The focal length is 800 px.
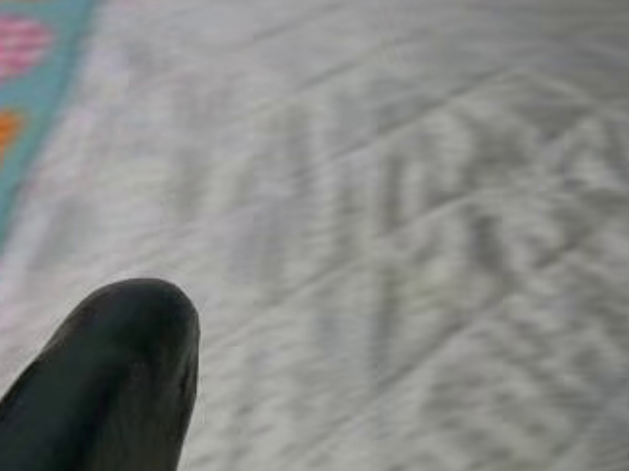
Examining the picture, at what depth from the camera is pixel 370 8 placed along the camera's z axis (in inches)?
31.93

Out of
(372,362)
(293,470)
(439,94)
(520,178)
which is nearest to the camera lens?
(293,470)

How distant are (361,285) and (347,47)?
0.313 meters

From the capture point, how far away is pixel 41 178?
0.605 m

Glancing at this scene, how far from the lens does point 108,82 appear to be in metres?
0.705

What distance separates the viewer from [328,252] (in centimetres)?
54.1

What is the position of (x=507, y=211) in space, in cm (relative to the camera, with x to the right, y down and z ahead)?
(14.2, -1.7, 57.3)

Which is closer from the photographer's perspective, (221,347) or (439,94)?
(221,347)

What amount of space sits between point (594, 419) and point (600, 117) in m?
0.325

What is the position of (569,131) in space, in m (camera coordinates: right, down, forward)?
(0.214, -0.087, 0.652)

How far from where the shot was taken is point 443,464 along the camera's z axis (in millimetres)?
413

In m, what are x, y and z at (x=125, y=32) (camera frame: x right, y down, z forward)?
(-0.176, -0.190, 0.772)

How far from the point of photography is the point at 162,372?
0.088m

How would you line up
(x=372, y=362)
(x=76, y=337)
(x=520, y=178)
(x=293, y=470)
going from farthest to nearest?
(x=520, y=178) → (x=372, y=362) → (x=293, y=470) → (x=76, y=337)

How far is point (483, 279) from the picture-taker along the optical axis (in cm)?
52.0

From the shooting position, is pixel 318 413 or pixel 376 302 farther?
pixel 376 302

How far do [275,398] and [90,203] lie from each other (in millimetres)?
224

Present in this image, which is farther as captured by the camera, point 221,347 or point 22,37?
point 22,37

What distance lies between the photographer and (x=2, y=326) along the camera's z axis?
0.496 m

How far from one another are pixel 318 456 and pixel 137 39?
482mm

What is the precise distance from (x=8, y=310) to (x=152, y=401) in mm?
456

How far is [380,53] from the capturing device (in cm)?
74.5

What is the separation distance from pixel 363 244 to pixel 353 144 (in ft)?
0.390
